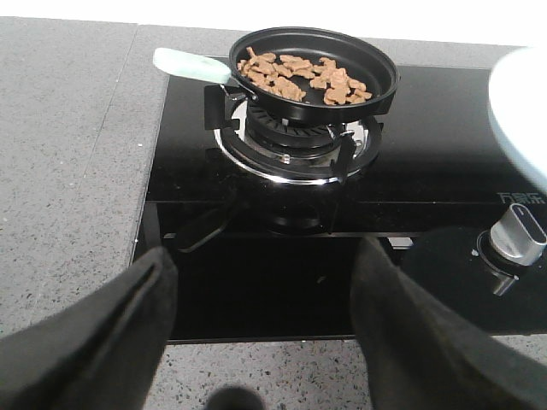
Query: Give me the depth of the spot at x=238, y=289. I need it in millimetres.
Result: The depth is 313 millimetres.
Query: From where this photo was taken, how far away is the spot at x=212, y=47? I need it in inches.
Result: That's 23.7 inches.
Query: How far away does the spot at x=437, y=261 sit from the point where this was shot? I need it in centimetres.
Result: Roughly 34.9 centimetres from the viewpoint.
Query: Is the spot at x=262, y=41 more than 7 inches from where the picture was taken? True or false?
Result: True
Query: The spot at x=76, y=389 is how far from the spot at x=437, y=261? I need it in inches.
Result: About 12.9 inches.
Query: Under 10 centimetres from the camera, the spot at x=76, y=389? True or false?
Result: True
